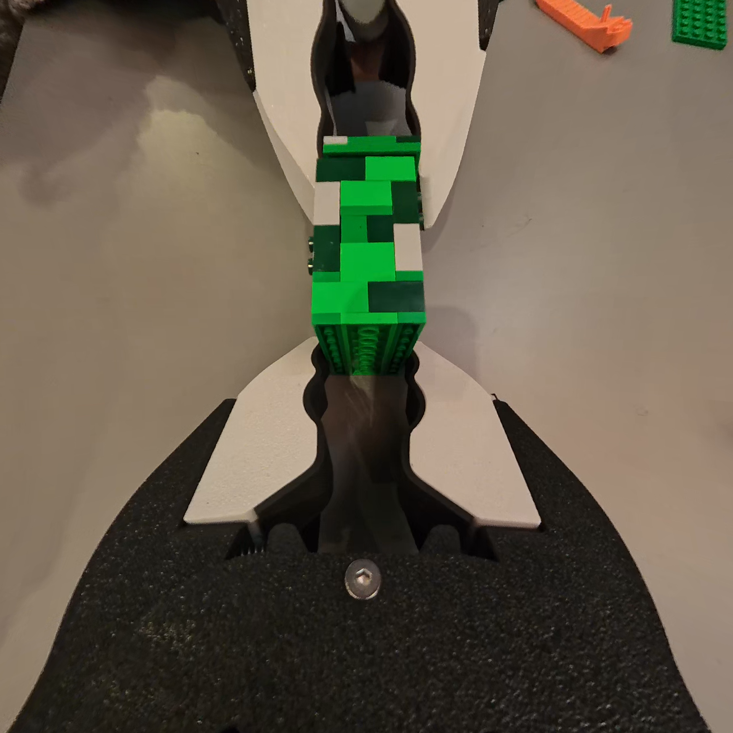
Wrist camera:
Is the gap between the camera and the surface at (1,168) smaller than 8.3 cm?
No.
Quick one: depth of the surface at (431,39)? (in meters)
Roughly 0.101 m from the viewpoint.
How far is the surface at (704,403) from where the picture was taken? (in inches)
5.7 in from the camera.
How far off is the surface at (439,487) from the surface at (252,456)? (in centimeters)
Approximately 4.4 cm.
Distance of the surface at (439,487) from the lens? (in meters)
It's 0.068 m away.
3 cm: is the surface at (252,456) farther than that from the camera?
Yes.
